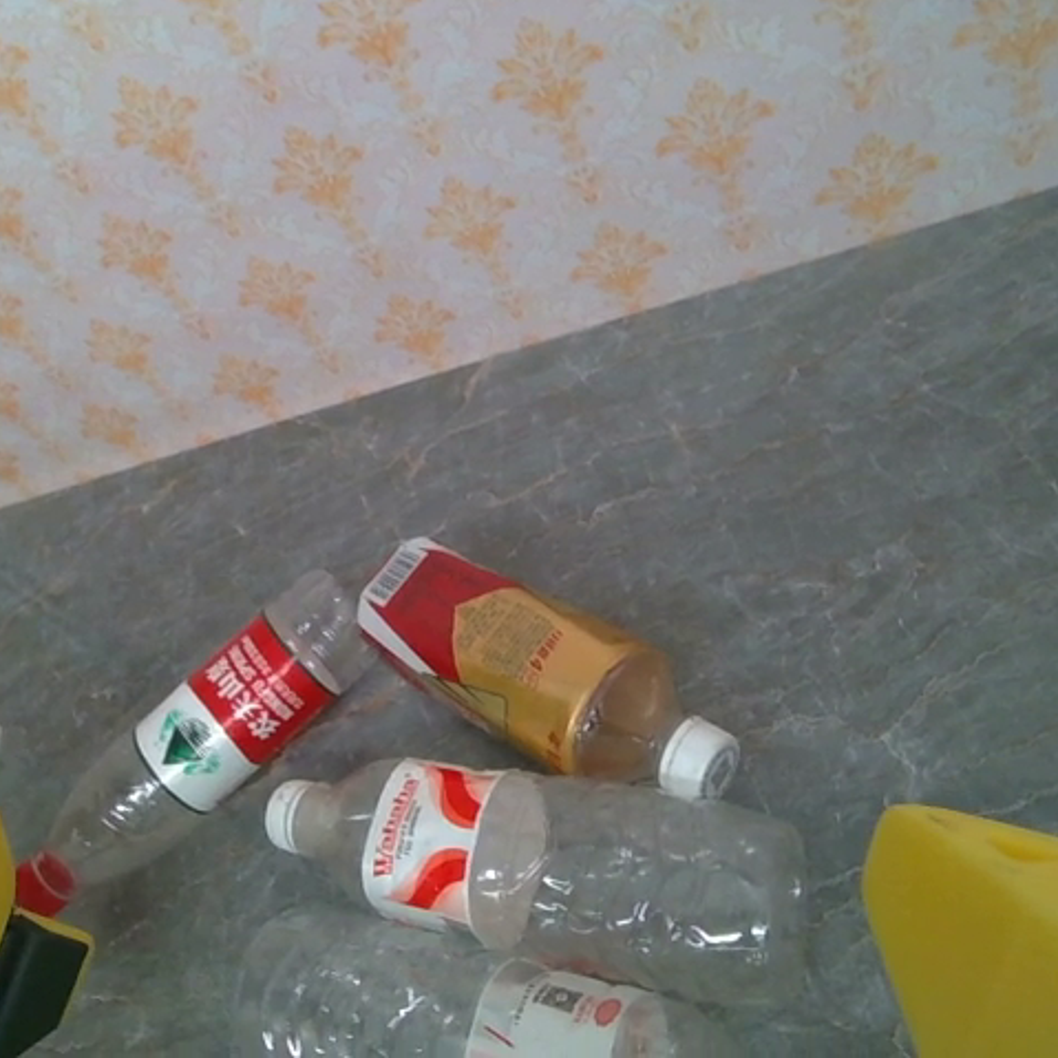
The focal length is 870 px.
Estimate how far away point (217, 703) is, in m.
0.428
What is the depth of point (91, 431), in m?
0.715
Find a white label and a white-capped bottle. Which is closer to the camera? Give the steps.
White label: at (537, 1012), depth ≈ 27.4 cm
White-capped bottle: at (334, 986), depth ≈ 31.5 cm
Comparison: 27.4 < 31.5
Closer to the camera: white label
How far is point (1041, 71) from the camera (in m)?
0.414
